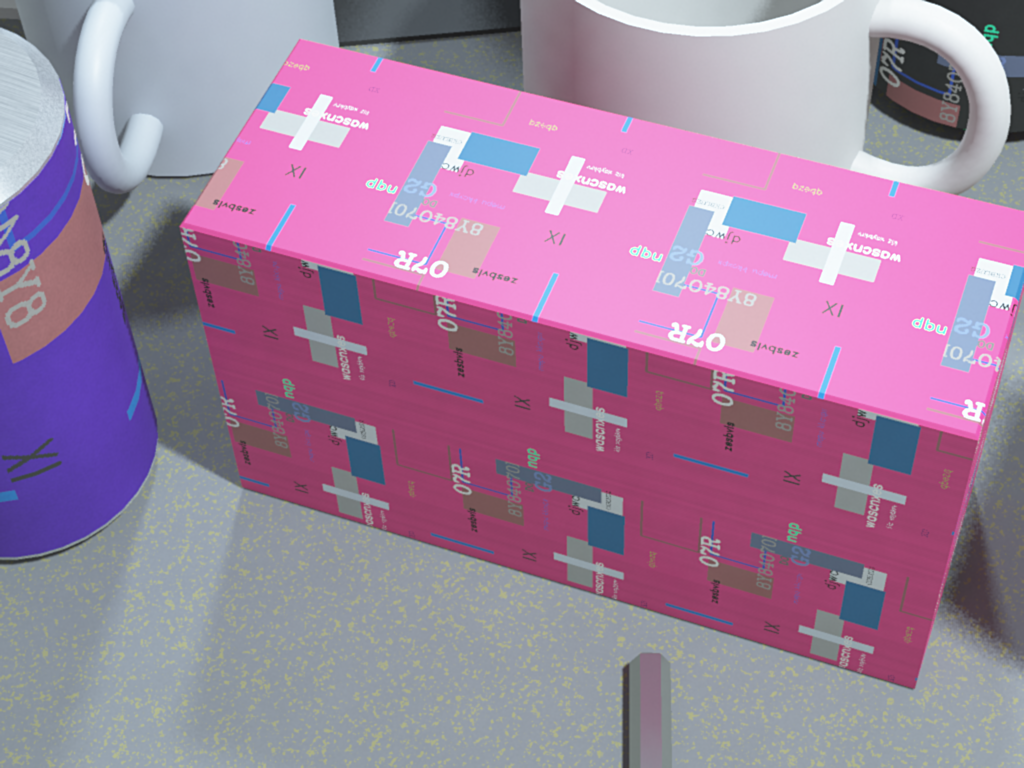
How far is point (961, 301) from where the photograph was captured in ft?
1.32

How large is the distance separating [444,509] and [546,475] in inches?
1.45

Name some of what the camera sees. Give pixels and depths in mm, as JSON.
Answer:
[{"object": "box", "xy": [607, 350], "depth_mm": 403}]

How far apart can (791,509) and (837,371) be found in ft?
0.14

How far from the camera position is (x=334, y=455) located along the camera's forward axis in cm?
47.2

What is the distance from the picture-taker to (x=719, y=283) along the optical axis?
40.8 centimetres

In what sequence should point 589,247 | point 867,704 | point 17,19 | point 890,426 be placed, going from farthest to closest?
point 17,19, point 867,704, point 589,247, point 890,426

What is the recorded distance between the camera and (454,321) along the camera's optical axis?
1.360 feet

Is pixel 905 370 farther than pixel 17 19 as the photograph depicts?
No

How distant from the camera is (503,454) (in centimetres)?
44.6

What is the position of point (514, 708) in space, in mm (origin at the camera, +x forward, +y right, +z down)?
(460, 1, 74)

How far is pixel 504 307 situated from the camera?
1.333 feet

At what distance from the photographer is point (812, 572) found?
0.44 m

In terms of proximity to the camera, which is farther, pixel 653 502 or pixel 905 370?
pixel 653 502

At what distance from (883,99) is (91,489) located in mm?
254

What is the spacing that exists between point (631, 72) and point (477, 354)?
9.3cm

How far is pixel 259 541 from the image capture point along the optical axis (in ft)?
1.61

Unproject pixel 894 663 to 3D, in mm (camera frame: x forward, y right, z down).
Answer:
(453, 87, 63)
